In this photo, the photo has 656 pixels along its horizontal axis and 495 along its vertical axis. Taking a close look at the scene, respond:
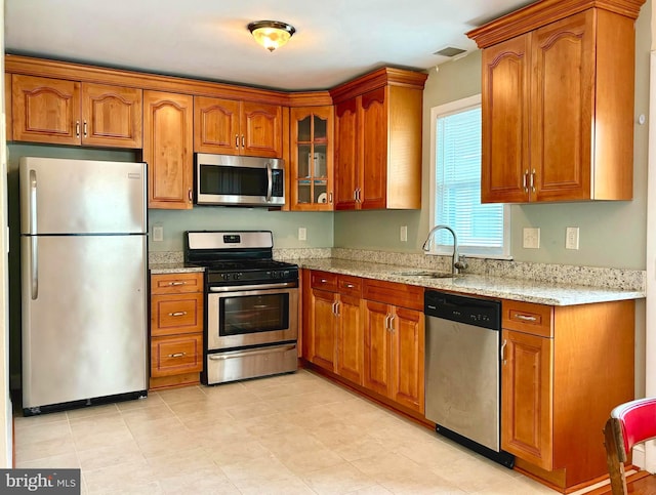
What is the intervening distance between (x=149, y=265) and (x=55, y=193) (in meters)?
0.97

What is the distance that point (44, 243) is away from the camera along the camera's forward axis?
3465 mm

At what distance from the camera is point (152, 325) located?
3980mm

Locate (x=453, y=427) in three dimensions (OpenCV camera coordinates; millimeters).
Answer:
(690, 991, 2998)

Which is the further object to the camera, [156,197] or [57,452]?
[156,197]

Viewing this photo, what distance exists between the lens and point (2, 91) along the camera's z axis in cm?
206

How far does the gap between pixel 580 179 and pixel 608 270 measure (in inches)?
21.1

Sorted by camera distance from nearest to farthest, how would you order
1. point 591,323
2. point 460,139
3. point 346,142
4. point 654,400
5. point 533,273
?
point 654,400 < point 591,323 < point 533,273 < point 460,139 < point 346,142

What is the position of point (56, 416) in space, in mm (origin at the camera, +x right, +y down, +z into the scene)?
(-1751, 1092, 3523)

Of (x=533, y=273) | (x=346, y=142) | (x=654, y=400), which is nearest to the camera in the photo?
(x=654, y=400)

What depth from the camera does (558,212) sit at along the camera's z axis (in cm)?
311

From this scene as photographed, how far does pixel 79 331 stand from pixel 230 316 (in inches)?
42.5

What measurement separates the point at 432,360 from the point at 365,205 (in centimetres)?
157

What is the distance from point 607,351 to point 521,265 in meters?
0.81

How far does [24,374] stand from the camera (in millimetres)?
3471

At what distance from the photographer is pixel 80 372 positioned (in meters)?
3.60

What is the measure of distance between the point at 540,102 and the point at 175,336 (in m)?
2.92

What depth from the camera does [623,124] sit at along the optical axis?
2.69 m

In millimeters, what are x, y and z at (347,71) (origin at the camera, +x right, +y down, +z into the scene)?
(153, -1352, 4184)

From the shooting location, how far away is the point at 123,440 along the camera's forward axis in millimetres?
3127

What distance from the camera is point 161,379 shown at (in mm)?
4094

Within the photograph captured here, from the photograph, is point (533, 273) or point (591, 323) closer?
point (591, 323)

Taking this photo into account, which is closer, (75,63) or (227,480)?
(227,480)
